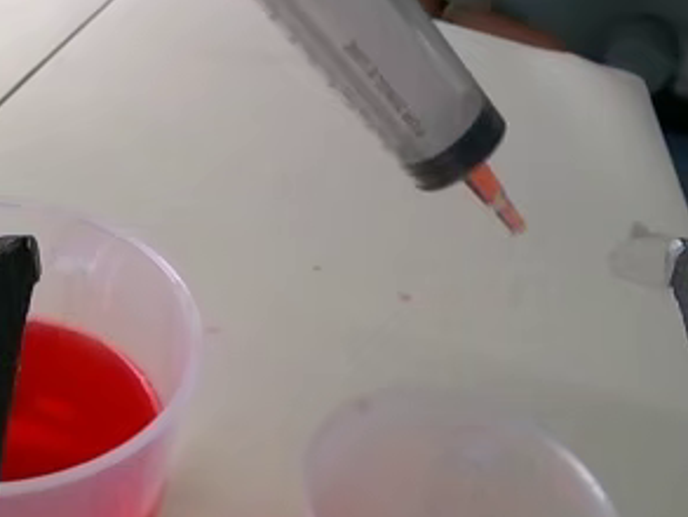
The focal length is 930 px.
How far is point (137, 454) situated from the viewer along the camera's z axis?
179 millimetres

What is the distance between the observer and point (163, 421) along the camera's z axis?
18.3cm

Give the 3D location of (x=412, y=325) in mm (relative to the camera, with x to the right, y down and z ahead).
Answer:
(28, 28, 396)

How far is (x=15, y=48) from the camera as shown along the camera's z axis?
1.667 ft

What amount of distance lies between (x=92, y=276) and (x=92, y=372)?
0.03 metres

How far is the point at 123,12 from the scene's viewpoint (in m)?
0.58

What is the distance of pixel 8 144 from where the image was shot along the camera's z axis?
432mm

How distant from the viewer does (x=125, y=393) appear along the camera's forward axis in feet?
0.75

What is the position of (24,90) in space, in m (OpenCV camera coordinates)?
(-0.169, -0.089, 0.474)

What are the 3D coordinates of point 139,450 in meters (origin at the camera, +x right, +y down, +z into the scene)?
(-0.039, 0.037, 0.177)

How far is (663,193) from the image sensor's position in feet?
1.86

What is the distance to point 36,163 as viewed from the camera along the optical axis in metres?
0.43

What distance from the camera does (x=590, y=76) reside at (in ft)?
2.34

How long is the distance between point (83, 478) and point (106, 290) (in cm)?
7.0
